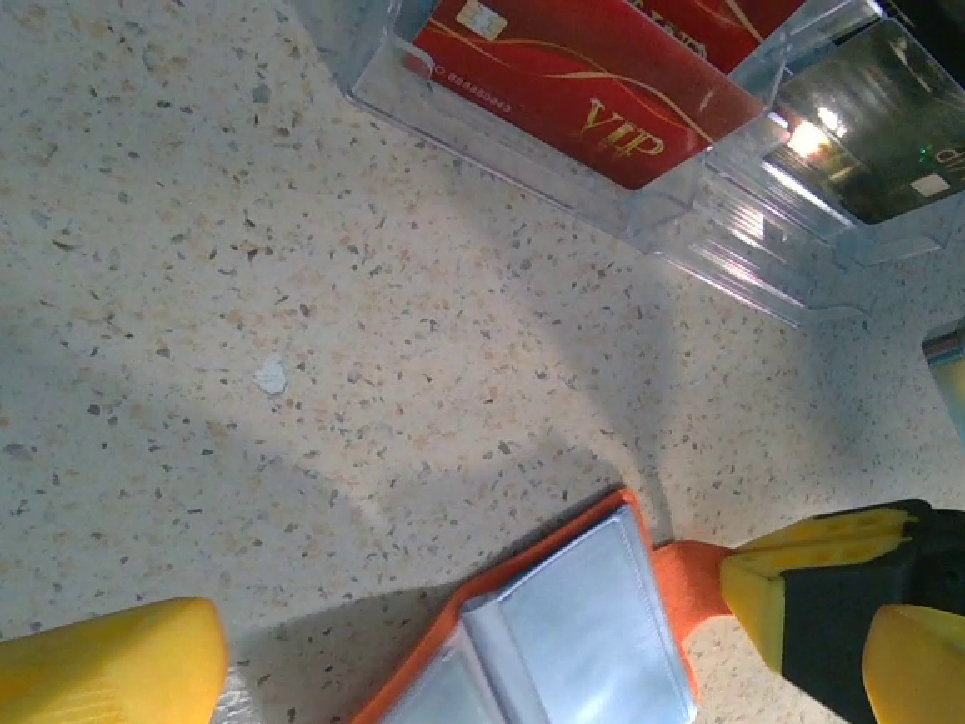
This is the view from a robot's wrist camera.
- How far off is the credit cards located at (574, 74) from whoever took this picture? In centimetres, please.
= 17.2
- The credit cards located at (574, 74) sideways from the fingers: how far? In centimetres, please. Count right as positive.
= +0.7
- by how far is the credit cards located at (574, 74) above or below the gripper axis in the wrist cam image
In centimetres, please. Positive means down.
= -7.2
